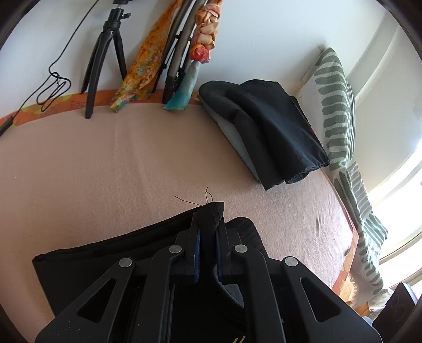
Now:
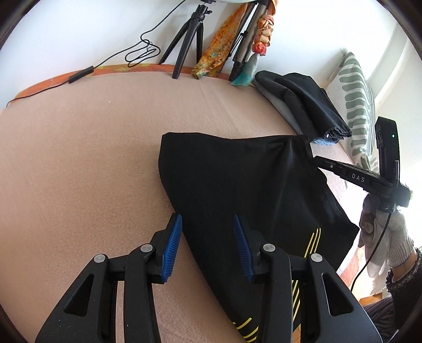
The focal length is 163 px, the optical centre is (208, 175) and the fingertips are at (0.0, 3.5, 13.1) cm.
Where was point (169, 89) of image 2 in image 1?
[73, 141]
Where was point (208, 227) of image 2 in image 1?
out of view
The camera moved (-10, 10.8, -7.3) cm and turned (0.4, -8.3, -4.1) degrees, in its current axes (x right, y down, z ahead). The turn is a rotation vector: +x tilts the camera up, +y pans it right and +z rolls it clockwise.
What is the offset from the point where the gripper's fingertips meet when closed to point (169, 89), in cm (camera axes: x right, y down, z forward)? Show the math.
Match in image 1: (73, 141)
Lens distortion: too large to triangulate
Depth by eye ~ 28.6 cm
Right of the camera ~ -7.7 cm
Down from the camera ~ -17.2 cm
From the fingertips = (right, down, depth) - fingertips = (-7.7, -17.2, 28.6) - (0.0, 3.5, 13.1) = (-7.7, -20.7, 15.5) cm
Would the fingertips close on that exact spot? no
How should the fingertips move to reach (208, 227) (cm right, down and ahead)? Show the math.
Match in image 1: out of view, so can't triangulate
Depth by eye ~ 13.6 cm
Right of the camera ~ 0.0 cm
Down from the camera ~ 4.5 cm
From the fingertips = (right, down, depth) - fingertips = (0.0, 4.5, 13.6) - (0.0, 3.5, 13.1) = (0.0, 1.0, 0.5) cm
Would the fingertips close on that exact spot? maybe
